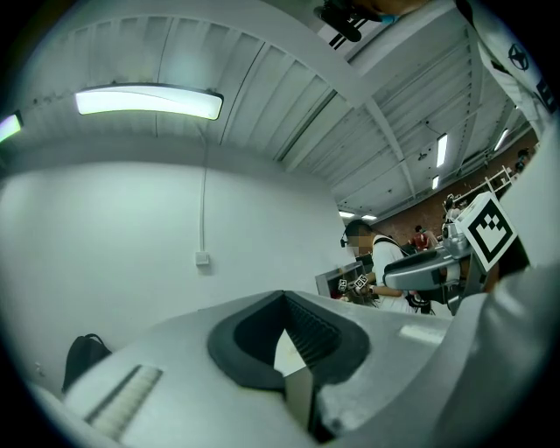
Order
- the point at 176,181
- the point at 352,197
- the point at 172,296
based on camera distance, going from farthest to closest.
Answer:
1. the point at 352,197
2. the point at 176,181
3. the point at 172,296

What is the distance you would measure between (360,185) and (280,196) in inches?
83.40

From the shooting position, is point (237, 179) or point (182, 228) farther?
point (237, 179)

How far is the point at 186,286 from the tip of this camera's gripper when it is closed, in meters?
0.906

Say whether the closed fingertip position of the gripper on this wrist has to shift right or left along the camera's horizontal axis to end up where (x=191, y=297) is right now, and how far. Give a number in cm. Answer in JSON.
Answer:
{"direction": "left", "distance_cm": 57.7}

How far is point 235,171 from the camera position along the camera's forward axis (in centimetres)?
123.3

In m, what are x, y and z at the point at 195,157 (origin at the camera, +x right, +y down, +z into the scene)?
(-0.811, -0.648, 1.041)

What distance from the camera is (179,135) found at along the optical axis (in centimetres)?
99.7

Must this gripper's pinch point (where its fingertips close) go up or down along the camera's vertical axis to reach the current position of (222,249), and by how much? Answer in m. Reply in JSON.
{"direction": "down", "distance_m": 0.125}

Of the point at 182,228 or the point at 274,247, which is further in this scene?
the point at 274,247

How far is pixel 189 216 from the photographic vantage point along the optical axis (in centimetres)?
85.6

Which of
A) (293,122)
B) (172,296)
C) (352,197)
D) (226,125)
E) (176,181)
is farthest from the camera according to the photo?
(352,197)

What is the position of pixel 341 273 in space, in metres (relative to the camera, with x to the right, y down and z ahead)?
(0.646, 0.515, 1.298)

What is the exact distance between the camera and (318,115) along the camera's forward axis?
44.62 inches

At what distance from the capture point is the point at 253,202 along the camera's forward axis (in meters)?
1.206

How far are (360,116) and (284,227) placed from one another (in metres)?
1.584

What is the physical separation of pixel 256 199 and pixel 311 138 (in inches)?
35.70

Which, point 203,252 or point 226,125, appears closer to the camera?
point 203,252

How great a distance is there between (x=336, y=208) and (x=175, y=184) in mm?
2060

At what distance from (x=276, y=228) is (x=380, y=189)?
9.983 feet

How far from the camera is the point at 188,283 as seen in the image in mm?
705

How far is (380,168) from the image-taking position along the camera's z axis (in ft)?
6.646

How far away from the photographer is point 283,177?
1583 millimetres

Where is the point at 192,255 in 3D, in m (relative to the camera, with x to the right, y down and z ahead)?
(-0.599, 0.200, 0.780)

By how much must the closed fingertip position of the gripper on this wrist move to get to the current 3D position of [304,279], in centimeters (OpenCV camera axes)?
(20.7, 45.9, 107.5)

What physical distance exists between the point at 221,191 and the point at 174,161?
52.8 centimetres

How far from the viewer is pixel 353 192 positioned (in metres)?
2.755
